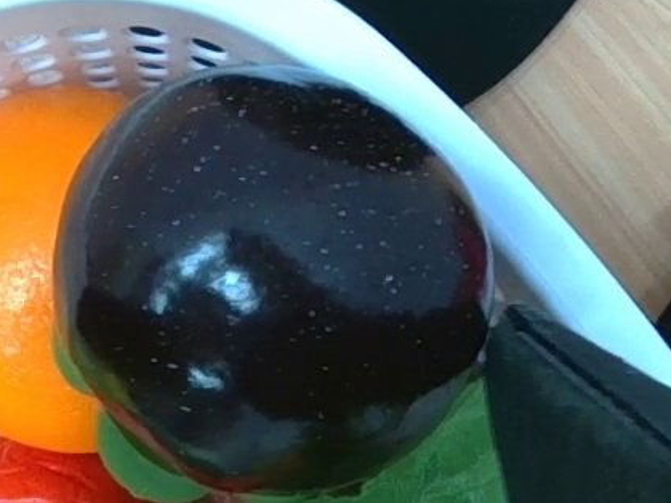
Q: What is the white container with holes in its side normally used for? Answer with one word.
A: Draining
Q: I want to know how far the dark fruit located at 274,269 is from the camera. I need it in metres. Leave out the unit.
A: 0.127
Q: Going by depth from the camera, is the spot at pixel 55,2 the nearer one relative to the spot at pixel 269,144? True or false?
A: False
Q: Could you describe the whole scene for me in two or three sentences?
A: A shiny, very dark round fruit with tiny pale specks fills most of the view, sitting in a white plastic basket with holes in its side. Beside and beneath it are an orange fruit, something red and some green items, and a dark gripper finger reaches in from the lower right. Outside the basket there is a light wood-grain surface and a black object.
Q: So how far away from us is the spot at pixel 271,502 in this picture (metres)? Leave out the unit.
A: 0.169
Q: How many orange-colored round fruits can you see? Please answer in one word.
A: One
